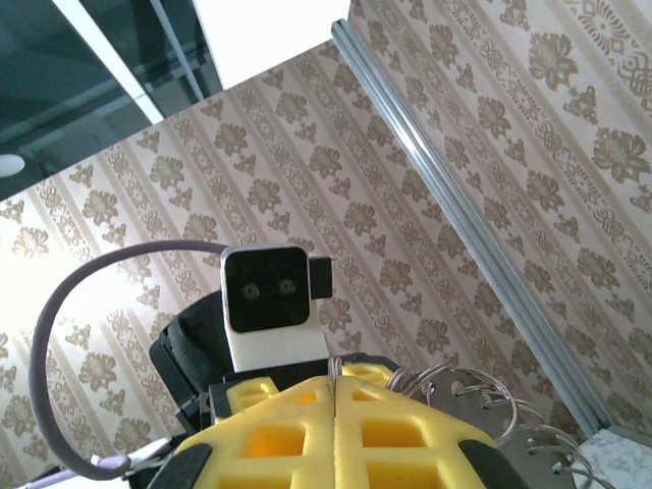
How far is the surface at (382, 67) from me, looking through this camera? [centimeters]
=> 81 cm
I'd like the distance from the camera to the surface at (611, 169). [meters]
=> 0.47 m
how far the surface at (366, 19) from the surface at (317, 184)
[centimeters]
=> 33 cm
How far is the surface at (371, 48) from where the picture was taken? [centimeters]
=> 81 cm
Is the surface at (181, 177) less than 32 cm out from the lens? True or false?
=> False
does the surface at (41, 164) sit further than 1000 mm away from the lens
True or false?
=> True
